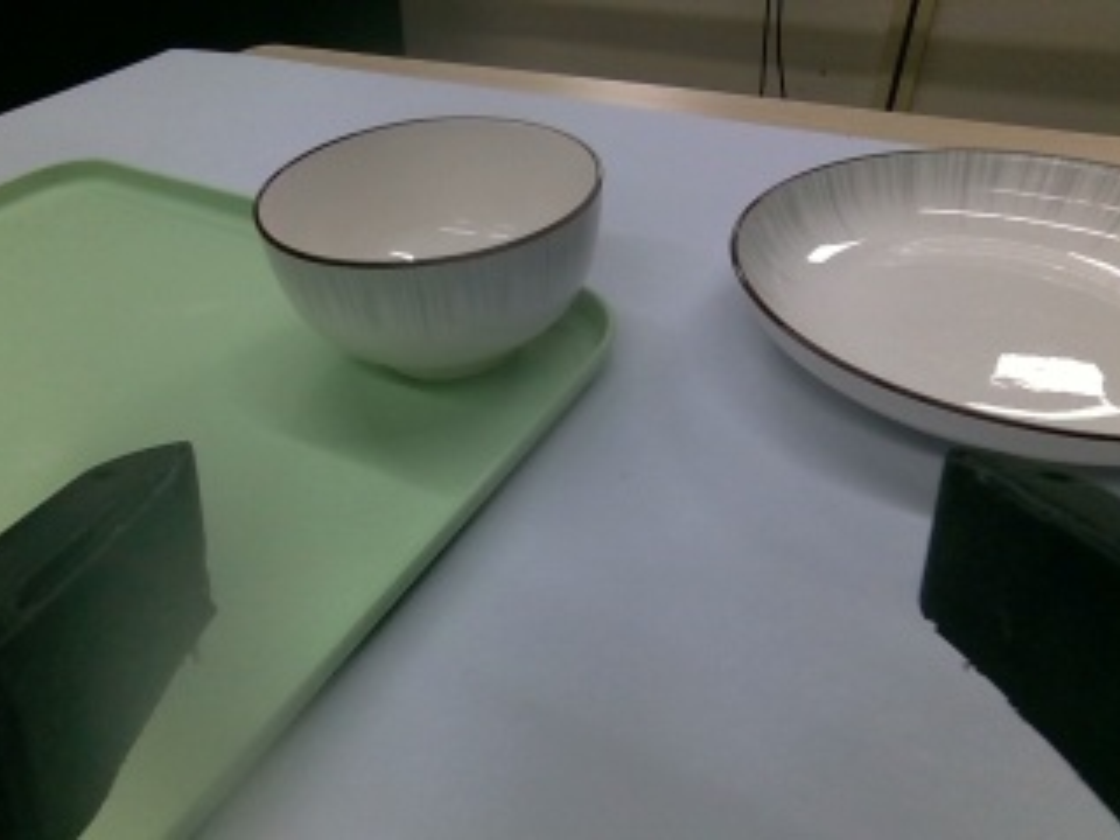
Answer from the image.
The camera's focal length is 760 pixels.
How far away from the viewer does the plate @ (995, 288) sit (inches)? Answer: 11.2 in.
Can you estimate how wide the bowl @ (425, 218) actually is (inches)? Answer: 3.9 in.
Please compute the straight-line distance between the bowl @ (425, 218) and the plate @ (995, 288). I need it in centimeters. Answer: 21.9 cm.
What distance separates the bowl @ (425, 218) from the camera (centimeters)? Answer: 30.1 cm.
